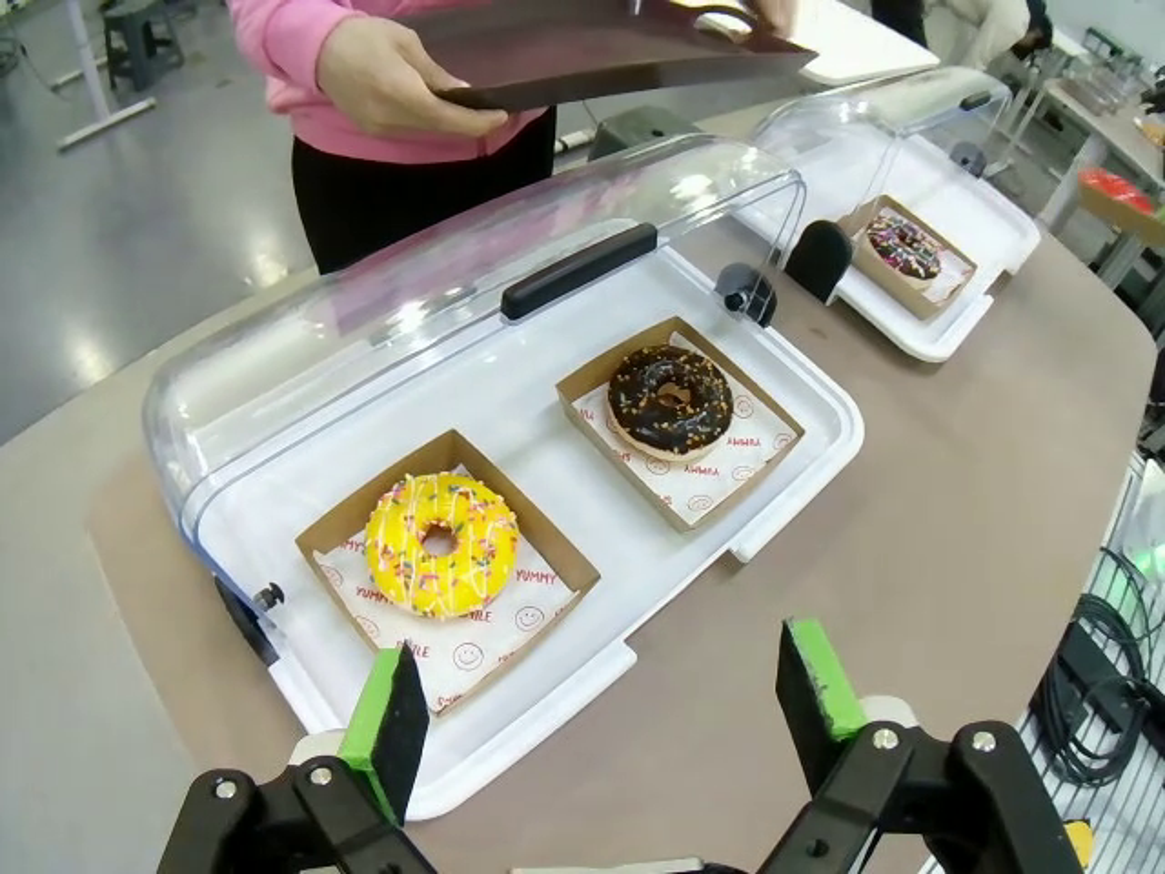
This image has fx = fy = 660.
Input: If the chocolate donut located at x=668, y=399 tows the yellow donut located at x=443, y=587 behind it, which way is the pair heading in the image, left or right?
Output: right
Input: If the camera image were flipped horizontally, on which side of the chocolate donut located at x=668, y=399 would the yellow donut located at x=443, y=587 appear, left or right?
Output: right
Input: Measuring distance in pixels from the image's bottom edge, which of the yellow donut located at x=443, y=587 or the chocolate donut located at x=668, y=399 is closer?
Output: the yellow donut
